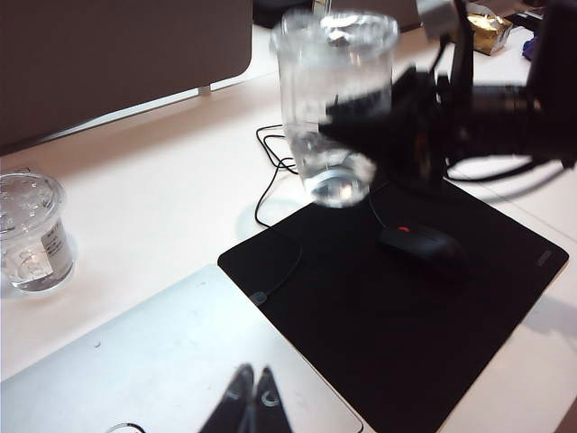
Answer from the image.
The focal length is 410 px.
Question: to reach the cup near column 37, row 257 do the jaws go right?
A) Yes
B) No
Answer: B

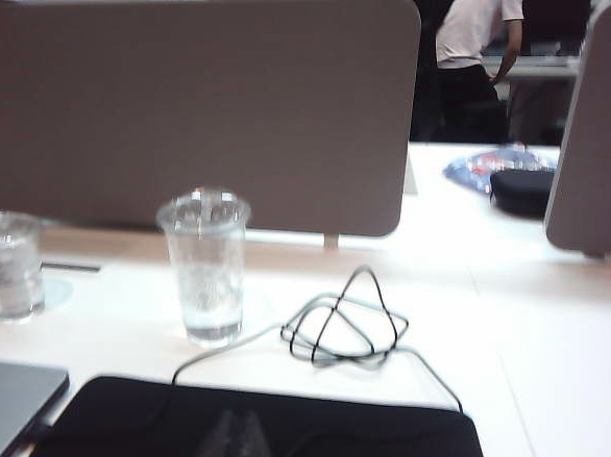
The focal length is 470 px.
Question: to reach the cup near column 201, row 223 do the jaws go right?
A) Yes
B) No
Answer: B

